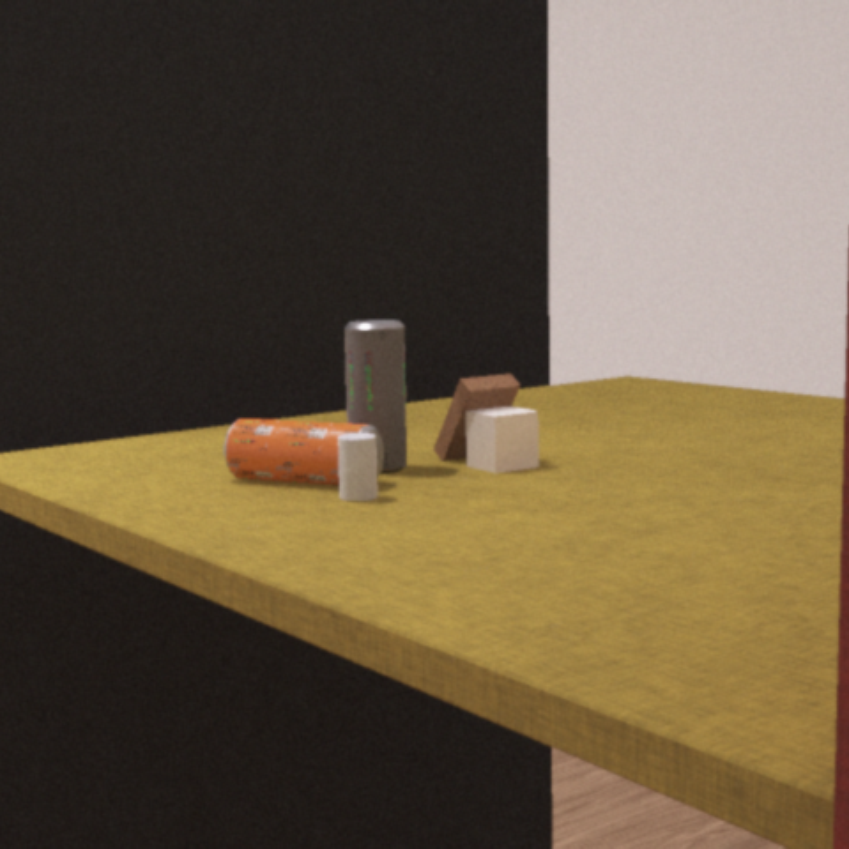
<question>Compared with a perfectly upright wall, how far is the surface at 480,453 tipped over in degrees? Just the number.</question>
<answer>0</answer>
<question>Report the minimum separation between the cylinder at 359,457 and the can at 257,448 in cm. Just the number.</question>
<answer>0.7</answer>
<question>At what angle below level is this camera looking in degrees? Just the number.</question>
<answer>9</answer>
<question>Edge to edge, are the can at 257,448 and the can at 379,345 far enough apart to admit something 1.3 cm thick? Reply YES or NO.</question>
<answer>YES</answer>
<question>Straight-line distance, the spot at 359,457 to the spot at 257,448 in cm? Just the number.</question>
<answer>11.9</answer>
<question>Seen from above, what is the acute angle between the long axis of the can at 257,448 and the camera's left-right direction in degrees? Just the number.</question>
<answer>24</answer>
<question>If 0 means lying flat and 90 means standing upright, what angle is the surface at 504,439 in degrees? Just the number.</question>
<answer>90</answer>
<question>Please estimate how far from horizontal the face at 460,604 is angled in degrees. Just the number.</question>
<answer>0</answer>
